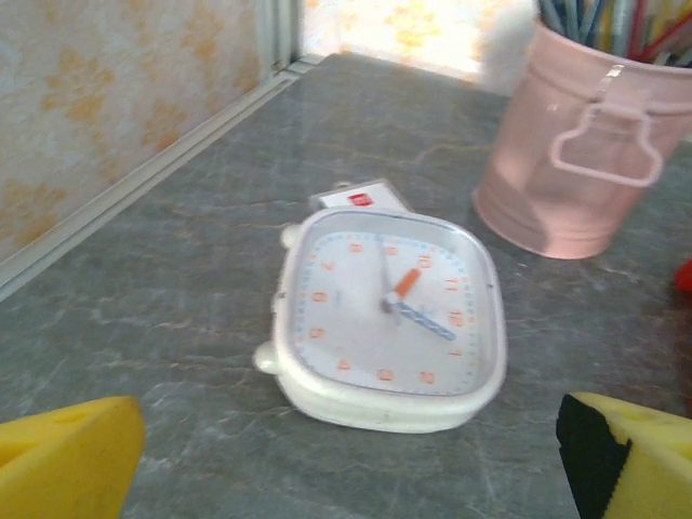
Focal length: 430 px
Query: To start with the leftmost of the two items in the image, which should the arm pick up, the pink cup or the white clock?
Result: the white clock
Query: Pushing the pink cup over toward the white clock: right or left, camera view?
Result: left
